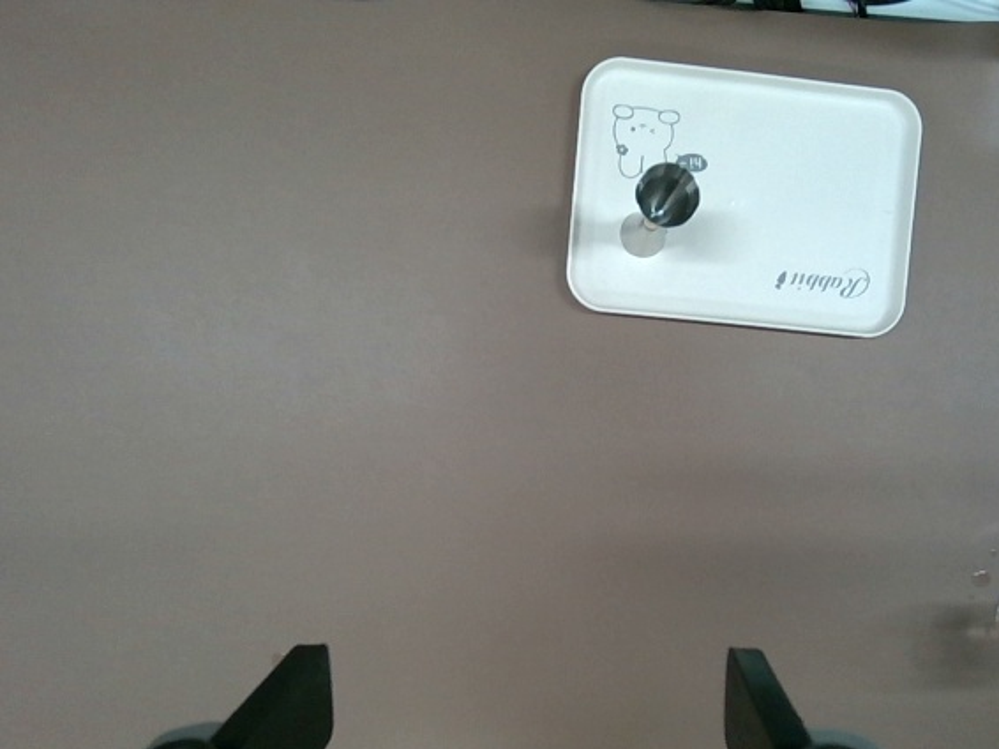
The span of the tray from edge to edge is 30.6 cm.
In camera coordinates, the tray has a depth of 61.6 cm.
